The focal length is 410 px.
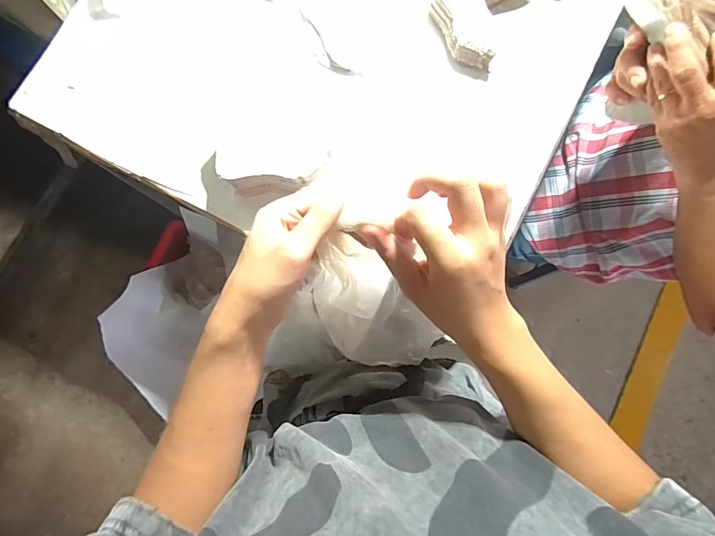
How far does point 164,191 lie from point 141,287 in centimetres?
80.4

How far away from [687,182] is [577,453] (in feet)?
1.143

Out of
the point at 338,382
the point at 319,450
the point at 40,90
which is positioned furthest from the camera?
the point at 40,90

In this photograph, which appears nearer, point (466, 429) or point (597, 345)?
point (466, 429)

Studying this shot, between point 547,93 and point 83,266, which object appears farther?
point 83,266

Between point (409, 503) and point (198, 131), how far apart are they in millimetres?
542

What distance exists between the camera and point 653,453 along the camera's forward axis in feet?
4.585

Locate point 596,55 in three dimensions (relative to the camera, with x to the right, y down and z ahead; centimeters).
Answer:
(33.9, -30.4, 59.7)

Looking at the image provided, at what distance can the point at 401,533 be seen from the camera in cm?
24.9

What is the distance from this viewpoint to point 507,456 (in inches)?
13.63

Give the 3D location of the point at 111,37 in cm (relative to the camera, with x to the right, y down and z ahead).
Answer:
(-37.8, -35.2, 58.8)

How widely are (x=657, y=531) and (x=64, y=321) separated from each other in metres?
1.690

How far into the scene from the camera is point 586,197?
0.741 m

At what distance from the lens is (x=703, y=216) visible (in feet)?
1.614

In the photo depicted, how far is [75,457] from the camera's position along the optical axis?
1.439m

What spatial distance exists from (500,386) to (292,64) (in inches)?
20.19

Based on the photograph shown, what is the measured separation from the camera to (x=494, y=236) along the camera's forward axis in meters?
0.301

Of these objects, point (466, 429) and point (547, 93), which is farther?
point (547, 93)

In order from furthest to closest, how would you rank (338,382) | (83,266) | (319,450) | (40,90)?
(83,266) > (40,90) > (338,382) > (319,450)

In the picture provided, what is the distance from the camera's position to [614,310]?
58.03 inches

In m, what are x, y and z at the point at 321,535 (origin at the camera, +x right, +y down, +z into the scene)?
(-0.023, 0.167, 0.259)

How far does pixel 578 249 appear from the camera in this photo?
0.800 m

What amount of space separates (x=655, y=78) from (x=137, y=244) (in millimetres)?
1480
